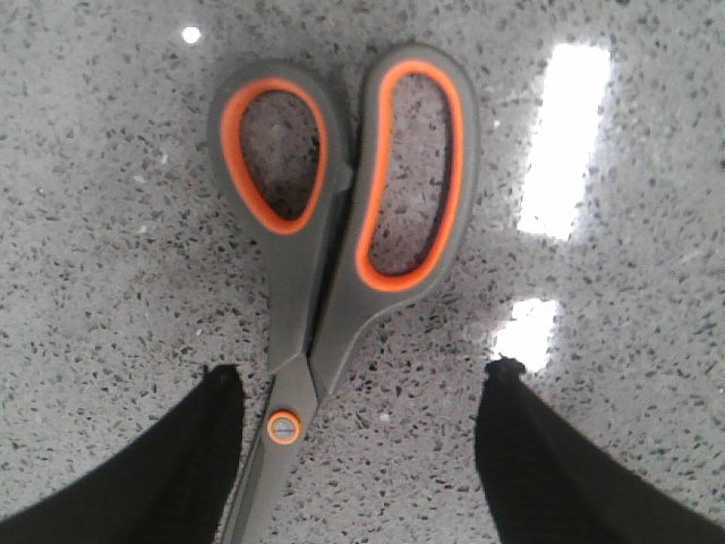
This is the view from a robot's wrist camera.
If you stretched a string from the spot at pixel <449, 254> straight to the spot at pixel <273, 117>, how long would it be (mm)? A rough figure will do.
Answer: Just about 67 millimeters.
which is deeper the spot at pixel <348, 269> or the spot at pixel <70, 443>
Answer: Probably the spot at pixel <70, 443>.
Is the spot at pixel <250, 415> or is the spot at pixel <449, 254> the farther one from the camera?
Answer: I'd go with the spot at pixel <250, 415>.
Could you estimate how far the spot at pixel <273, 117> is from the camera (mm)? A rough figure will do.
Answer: Maybe 169 millimeters.
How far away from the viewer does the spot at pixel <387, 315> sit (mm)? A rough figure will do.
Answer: Its depth is about 177 millimeters.
